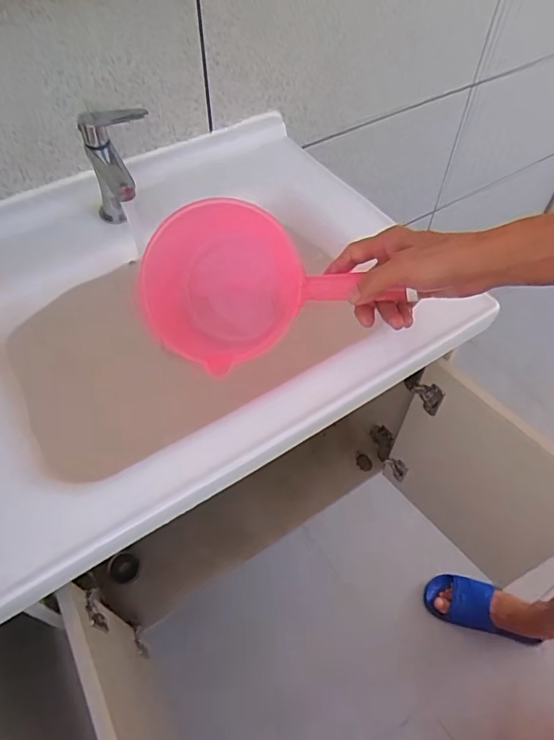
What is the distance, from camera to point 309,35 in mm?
734

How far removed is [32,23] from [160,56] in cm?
14.6

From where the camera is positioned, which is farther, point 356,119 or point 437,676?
point 437,676

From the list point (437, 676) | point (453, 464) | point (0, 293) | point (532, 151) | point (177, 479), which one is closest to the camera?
point (177, 479)

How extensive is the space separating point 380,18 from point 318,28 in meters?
0.125

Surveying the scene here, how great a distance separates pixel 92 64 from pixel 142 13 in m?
0.081

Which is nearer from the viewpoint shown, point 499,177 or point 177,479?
point 177,479

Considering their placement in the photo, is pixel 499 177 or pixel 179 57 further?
pixel 499 177

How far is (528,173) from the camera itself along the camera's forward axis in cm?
138.5

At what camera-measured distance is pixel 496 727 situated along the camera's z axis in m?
1.026

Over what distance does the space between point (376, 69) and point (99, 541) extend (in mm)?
848

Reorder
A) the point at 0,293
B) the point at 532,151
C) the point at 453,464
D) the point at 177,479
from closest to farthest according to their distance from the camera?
the point at 177,479 < the point at 0,293 < the point at 453,464 < the point at 532,151

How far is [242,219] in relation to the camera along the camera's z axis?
20.56 inches

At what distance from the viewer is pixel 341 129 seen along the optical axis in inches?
34.74

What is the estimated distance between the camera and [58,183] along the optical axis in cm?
65.5

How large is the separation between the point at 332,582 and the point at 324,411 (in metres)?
0.790

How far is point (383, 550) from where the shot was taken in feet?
3.784

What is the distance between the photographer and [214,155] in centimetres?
74.5

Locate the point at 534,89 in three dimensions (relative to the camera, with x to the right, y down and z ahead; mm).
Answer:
(589, -640, 1134)

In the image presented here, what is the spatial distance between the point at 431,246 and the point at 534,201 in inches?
51.11

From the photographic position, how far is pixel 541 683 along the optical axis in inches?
41.30

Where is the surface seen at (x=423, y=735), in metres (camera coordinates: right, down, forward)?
(0.306, 0.761, 1.032)

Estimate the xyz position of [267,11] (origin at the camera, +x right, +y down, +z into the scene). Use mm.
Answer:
(-13, -484, 669)
